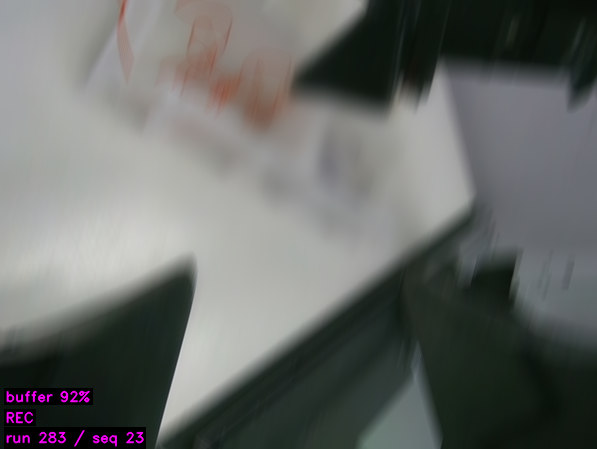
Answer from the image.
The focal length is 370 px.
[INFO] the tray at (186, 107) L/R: left
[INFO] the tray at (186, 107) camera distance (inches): 10.7
